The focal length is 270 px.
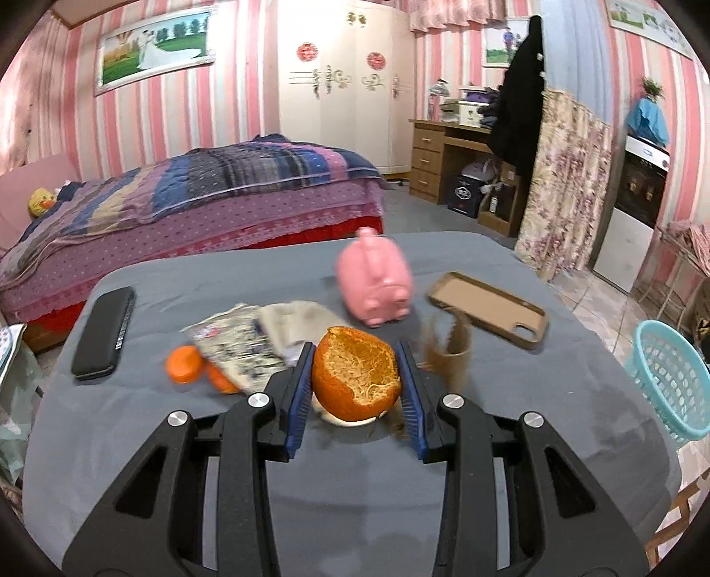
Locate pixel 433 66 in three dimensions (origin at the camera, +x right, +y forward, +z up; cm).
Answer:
(85.8, 220.6, 235.4)

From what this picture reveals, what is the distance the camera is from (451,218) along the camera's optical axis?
6.575 feet

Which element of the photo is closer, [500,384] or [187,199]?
[500,384]

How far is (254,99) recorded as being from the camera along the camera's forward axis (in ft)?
7.513

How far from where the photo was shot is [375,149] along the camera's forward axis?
8.770 ft

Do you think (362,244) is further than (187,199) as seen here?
No

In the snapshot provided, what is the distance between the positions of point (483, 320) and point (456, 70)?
9.606ft

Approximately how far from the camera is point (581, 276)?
1.333 meters

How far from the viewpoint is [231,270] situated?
0.362 m

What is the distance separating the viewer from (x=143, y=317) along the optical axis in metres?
0.276

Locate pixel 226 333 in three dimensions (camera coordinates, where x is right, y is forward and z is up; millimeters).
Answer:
(-119, 232, -47)

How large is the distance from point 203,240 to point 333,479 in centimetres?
103.5

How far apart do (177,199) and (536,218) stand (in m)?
1.440

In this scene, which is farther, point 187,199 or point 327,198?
point 327,198

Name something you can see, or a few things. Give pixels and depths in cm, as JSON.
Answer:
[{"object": "orange peel", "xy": [355, 377], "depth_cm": 9.6}]

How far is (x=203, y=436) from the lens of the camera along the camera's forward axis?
60 millimetres

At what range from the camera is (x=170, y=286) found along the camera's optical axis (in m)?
0.325

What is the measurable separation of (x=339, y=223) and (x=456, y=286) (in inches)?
38.04
